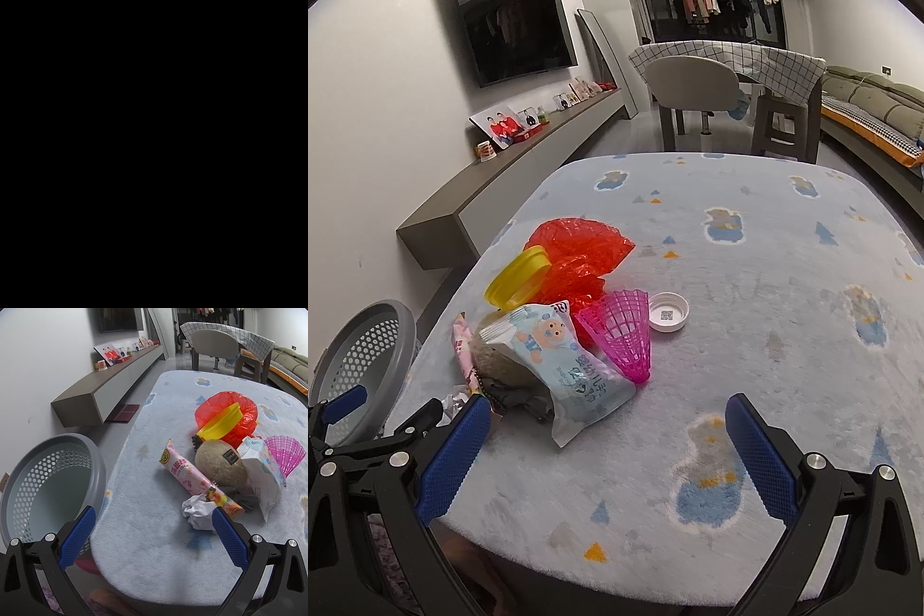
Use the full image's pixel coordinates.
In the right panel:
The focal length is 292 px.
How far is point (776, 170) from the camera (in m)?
0.437
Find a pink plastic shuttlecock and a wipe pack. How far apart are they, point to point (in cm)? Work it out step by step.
Pink plastic shuttlecock: pixel (624, 334), depth ≈ 21.3 cm
Wipe pack: pixel (559, 374), depth ≈ 19.5 cm
Difference across the image ≈ 5.2 cm
Depth difference = 21.3 - 19.5 = 1.8 cm
Straight-line distance = sqrt(difference across the image^2 + depth difference^2) = sqrt(5.2^2 + 1.8^2) = 5.5 cm
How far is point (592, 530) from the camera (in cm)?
16.5
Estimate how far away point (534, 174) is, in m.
1.095
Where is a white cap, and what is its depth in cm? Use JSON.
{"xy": [668, 312], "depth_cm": 27.3}
